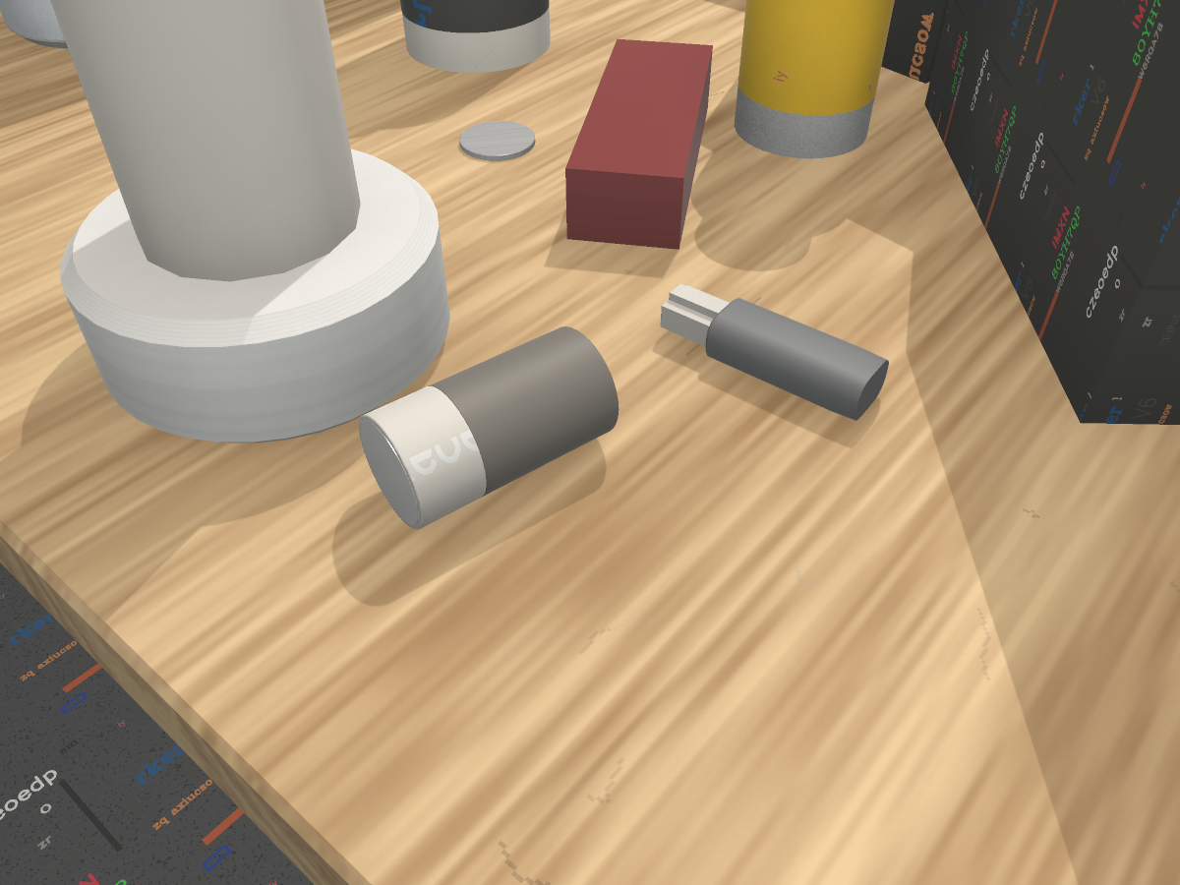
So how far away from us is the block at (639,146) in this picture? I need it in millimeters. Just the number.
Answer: 285
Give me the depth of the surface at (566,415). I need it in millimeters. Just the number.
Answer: 208
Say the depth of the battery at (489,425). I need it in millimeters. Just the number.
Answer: 199
